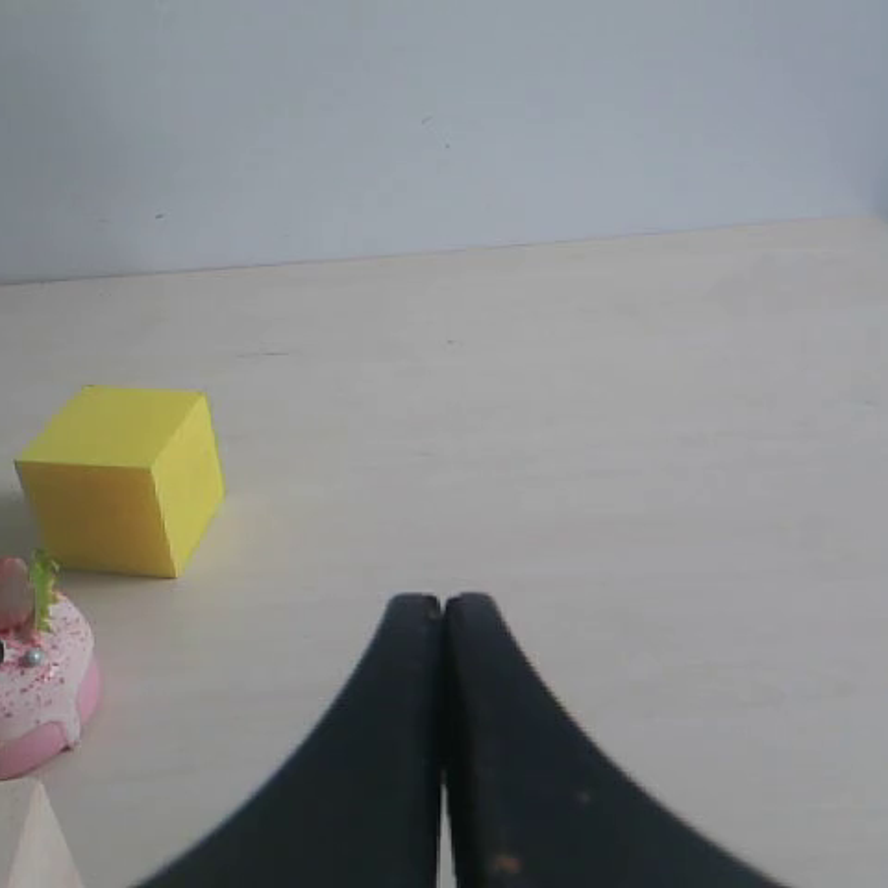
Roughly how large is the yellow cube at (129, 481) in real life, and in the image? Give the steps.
Physical size: about 8.8 cm
Edge pixels: (18, 476), (223, 486)
Apparent size = sqrt((223 - 18)^2 + (486 - 476)^2) = 205 px
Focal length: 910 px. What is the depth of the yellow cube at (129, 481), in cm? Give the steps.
Depth = focal length * physical size / apparent size = 910 * 8.8 / 205 = 39.1 cm
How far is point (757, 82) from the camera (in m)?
0.650
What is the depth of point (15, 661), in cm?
30.2
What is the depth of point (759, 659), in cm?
34.5
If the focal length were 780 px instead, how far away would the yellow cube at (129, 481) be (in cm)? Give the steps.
Depth = focal length * physical size / apparent size = 780 * 8.8 / 205 = 33.5 cm
